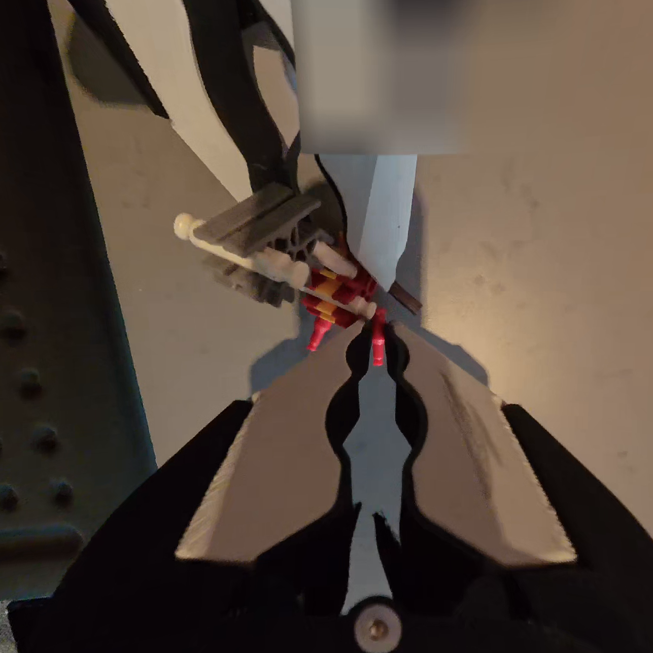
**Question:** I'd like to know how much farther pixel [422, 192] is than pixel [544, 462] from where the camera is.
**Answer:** 8.2 centimetres

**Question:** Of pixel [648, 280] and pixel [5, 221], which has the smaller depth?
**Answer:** pixel [648, 280]

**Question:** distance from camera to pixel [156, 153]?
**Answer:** 17.6 centimetres

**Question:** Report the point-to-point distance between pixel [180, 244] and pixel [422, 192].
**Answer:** 9.6 centimetres

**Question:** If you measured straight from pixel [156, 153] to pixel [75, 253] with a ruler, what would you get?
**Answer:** 4.8 centimetres

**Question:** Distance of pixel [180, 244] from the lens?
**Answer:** 17.6 centimetres

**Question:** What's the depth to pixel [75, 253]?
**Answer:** 17.2 centimetres

